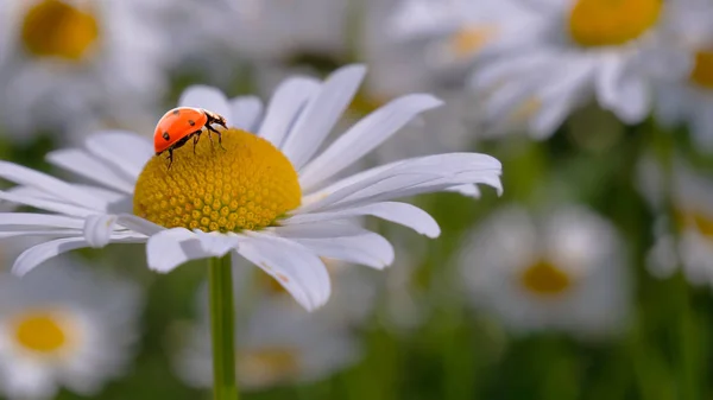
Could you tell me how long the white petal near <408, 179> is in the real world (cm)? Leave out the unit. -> 2
